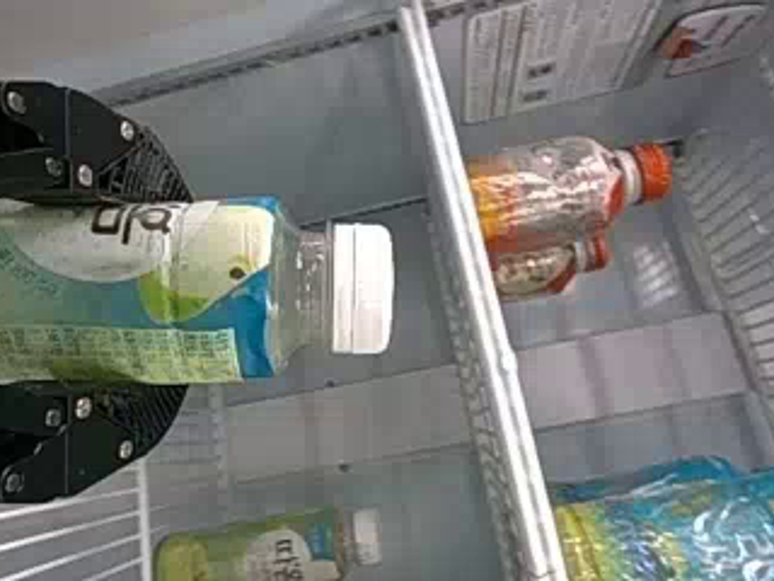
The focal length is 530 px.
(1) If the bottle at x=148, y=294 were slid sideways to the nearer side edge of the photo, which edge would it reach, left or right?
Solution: Left.
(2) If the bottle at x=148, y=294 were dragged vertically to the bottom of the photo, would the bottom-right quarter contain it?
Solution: No.
